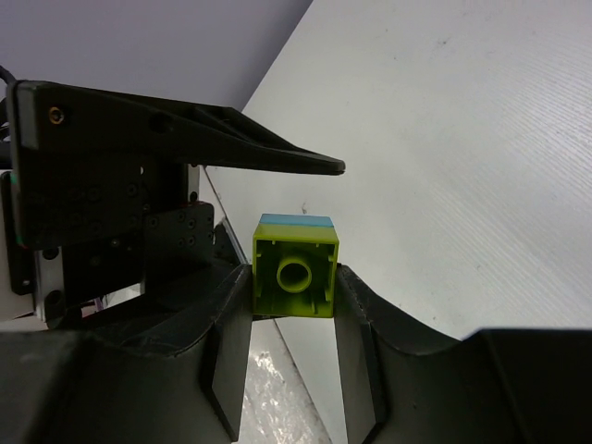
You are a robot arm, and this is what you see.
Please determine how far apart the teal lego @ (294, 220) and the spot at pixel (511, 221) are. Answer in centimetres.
They're about 27.4 cm apart.

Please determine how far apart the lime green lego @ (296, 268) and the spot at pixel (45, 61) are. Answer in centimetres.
They're about 61.8 cm apart.

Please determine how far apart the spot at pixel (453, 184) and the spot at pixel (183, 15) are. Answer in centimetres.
They're about 50.1 cm apart.

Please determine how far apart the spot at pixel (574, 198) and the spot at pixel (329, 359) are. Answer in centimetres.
They're about 30.8 cm apart.

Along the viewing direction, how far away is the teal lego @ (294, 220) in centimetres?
It's about 15.3 cm away.

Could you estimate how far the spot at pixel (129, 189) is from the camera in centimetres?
That's 16.2 cm.

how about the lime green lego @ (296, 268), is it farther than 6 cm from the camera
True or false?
true

